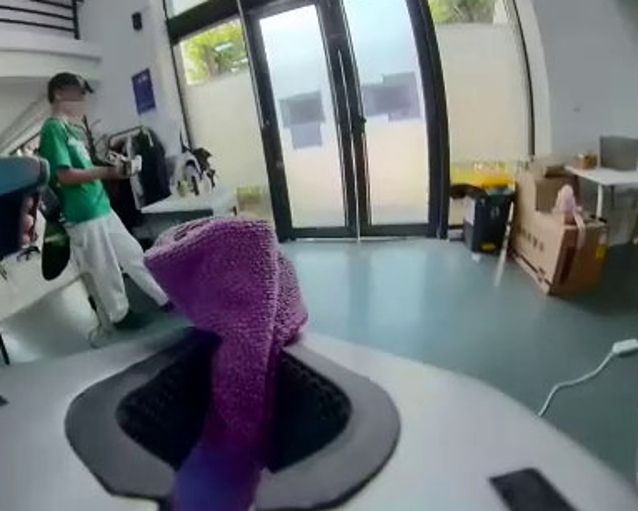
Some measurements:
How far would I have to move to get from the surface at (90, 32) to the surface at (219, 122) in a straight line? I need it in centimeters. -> about 217.8 centimeters
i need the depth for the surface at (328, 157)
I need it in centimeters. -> about 234.6 centimeters
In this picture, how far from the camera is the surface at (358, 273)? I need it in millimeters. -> about 2139 millimeters
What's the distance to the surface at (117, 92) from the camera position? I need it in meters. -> about 1.805 meters
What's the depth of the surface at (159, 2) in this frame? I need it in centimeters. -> about 145.2 centimeters
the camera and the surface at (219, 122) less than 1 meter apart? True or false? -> false
